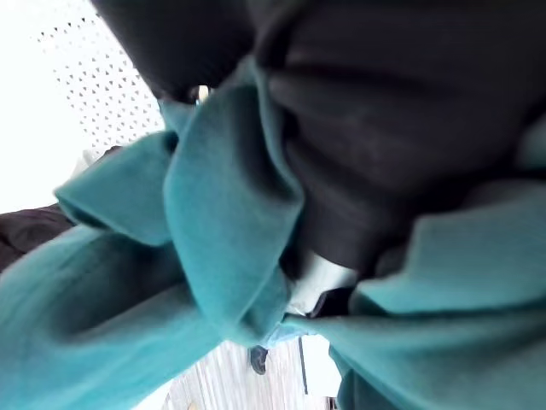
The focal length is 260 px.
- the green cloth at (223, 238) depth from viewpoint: 8 centimeters
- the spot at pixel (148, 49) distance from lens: 7 centimeters
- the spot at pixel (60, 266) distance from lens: 9 centimeters
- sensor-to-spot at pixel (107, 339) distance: 8 centimeters
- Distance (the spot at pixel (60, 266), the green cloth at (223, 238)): 6 centimeters
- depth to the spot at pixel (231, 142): 7 centimeters
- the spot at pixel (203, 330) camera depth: 9 centimeters
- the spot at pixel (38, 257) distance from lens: 9 centimeters
